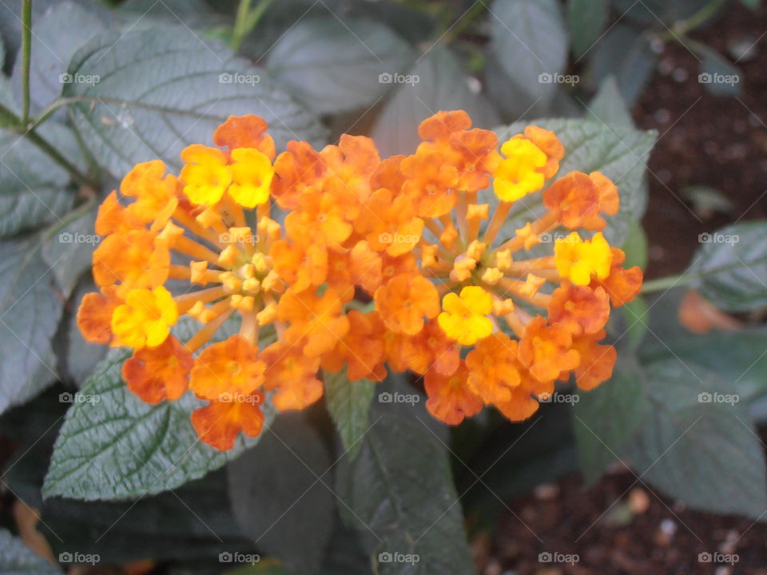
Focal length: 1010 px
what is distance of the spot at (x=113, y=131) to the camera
Estimated at 13.4cm.

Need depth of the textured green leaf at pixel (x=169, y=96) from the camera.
Roughly 13.4cm from the viewpoint.

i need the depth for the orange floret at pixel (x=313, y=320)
Close to 11.4cm.

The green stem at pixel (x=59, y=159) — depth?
The green stem at pixel (x=59, y=159) sits about 14.5cm away.

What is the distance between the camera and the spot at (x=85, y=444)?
Close to 12.3cm.

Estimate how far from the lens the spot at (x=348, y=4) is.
18.7cm, roughly.

